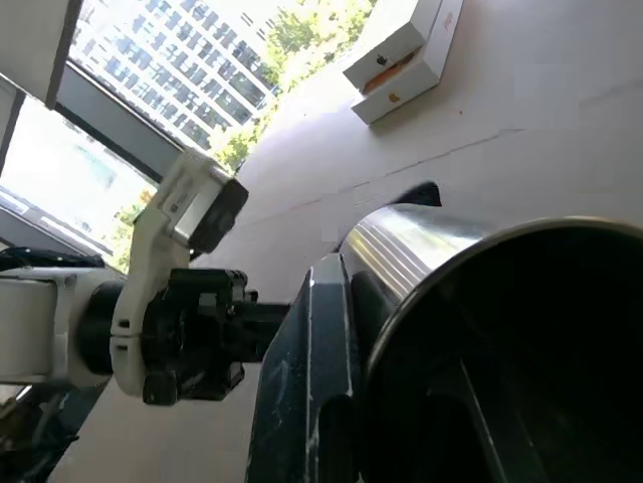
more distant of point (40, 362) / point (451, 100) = point (451, 100)
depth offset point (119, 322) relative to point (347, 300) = 10 cm
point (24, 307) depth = 18 cm
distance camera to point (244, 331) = 18 cm
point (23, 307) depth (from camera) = 18 cm
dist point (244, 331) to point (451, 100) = 25 cm
